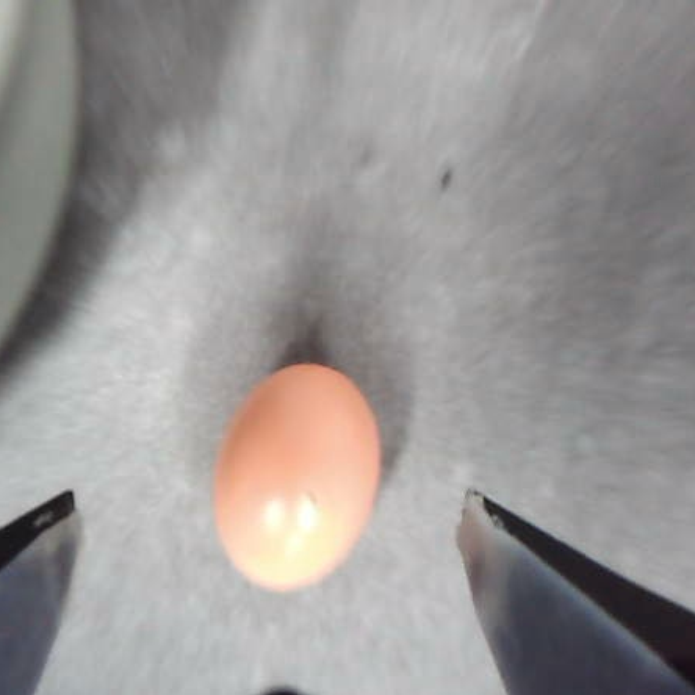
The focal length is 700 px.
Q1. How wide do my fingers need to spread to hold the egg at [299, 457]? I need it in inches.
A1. 1.7 inches

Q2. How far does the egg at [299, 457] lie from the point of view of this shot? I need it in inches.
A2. 6.9 inches

